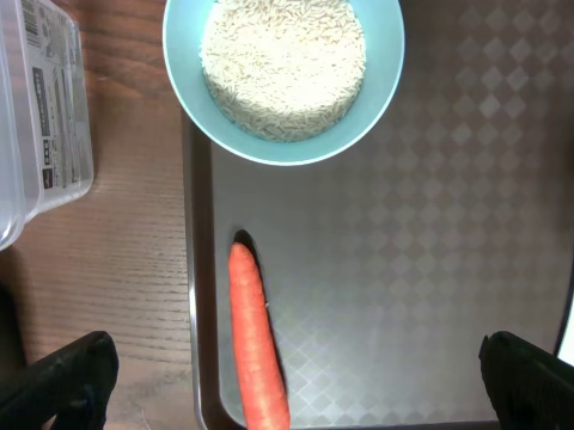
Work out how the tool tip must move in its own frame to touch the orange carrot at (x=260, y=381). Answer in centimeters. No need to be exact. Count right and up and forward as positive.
-3, -13, 11
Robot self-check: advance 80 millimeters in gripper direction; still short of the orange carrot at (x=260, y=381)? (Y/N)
Y.
